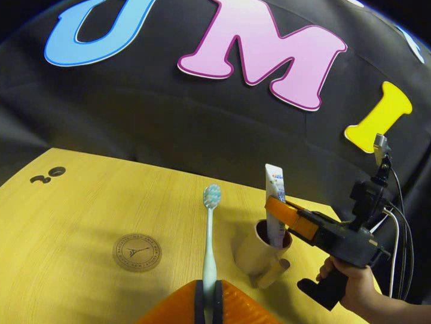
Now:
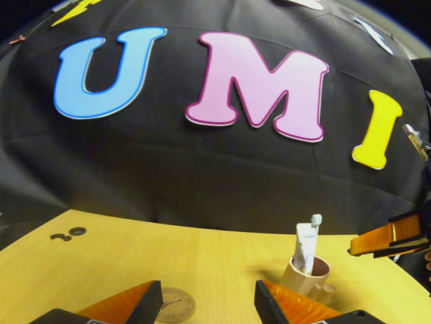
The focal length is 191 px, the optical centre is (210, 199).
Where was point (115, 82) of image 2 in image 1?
[109, 32]
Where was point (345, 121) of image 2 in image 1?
[348, 100]
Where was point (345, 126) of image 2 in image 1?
[346, 105]
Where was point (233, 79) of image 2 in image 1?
[236, 37]
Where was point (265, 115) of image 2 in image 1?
[262, 75]
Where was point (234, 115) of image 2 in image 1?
[229, 70]
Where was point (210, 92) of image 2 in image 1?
[208, 46]
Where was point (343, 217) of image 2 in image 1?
[320, 186]
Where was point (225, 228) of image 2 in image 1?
[201, 176]
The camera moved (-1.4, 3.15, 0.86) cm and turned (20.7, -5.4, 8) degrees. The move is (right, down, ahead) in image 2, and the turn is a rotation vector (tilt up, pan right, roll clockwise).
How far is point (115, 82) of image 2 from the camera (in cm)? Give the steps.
In image 1: (109, 32)
Lens distortion: too large to triangulate
Depth by eye ≈ 33.9 cm
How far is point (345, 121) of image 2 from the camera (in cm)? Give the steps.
In image 1: (348, 100)
Lens distortion: too large to triangulate
Depth by eye ≈ 41.0 cm
